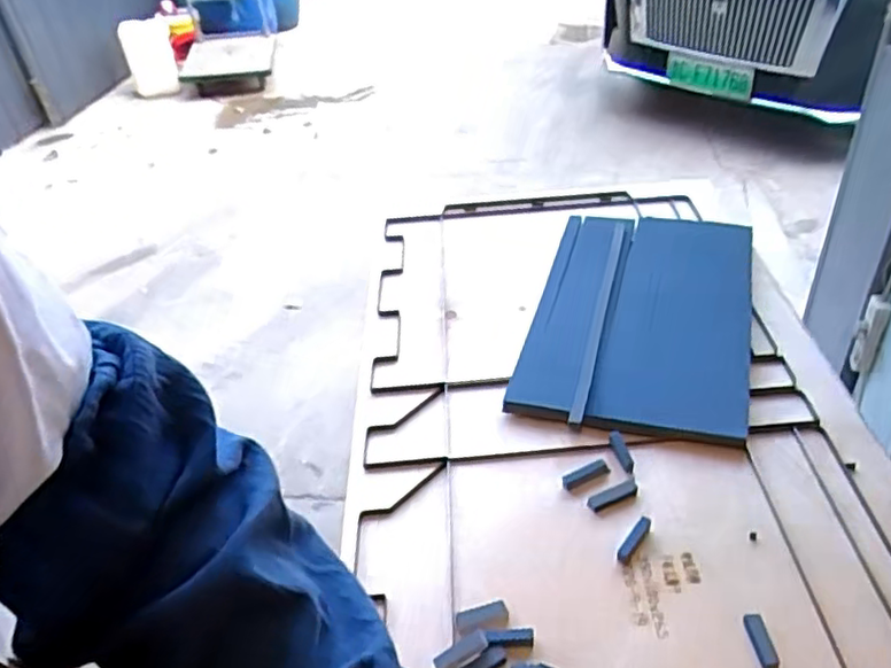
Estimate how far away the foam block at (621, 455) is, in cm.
63.3
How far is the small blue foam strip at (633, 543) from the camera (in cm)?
56.2
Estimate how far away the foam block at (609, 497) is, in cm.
59.8
